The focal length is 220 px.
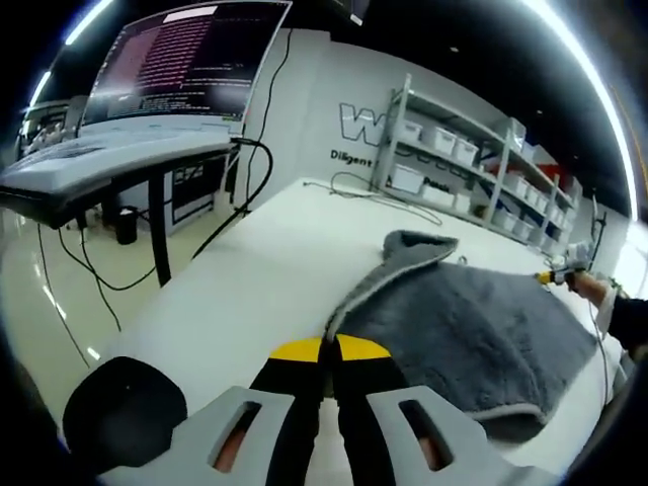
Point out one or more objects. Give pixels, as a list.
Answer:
- monitor (177,56)
- grey towel (477,330)
- desk (101,166)

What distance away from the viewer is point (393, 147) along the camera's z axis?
1.903 m

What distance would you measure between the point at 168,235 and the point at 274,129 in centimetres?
171.7

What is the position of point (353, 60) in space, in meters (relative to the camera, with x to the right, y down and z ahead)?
(0.361, -2.405, 2.086)

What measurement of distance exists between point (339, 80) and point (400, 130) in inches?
43.62

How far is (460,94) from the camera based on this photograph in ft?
6.978

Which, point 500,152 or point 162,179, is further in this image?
point 500,152

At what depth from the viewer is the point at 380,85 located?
221.7 centimetres

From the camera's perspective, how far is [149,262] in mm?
1233

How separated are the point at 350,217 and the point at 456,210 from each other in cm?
244.4

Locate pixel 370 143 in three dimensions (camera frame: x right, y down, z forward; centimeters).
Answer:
(55.8, -125.0, 252.2)

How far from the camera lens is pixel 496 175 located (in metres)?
2.431

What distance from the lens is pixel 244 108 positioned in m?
0.208

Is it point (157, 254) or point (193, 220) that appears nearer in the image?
point (157, 254)

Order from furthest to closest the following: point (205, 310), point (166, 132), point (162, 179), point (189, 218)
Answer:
point (189, 218), point (162, 179), point (166, 132), point (205, 310)

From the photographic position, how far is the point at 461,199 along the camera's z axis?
2.344m

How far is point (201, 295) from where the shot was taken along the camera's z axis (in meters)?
0.160

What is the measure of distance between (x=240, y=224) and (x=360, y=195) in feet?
1.971
